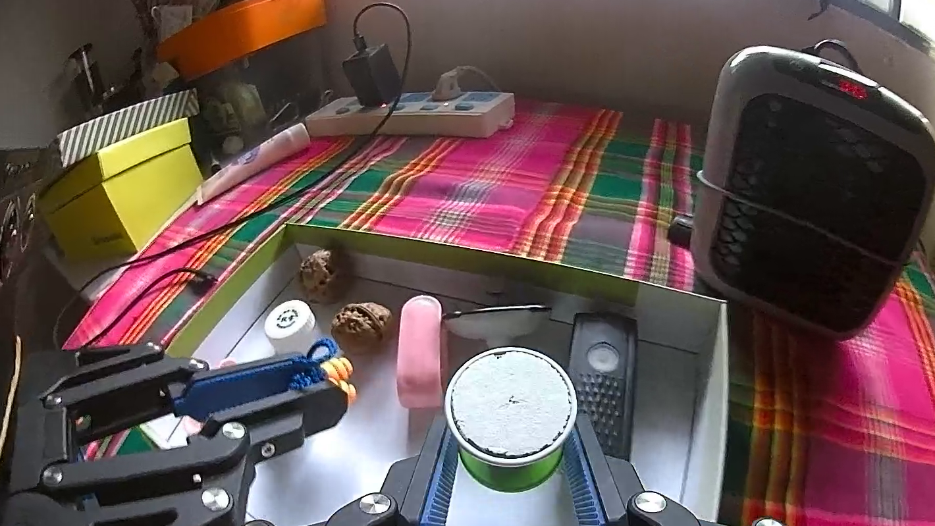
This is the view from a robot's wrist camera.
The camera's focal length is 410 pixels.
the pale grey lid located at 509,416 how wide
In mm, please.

About 32 millimetres.

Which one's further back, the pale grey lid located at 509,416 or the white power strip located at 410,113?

The white power strip.

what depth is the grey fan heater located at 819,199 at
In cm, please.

About 12.7 centimetres.

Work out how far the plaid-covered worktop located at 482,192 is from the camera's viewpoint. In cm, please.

About 27.5 centimetres.

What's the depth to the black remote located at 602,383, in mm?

About 142 millimetres.

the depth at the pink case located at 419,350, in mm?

About 157 millimetres.

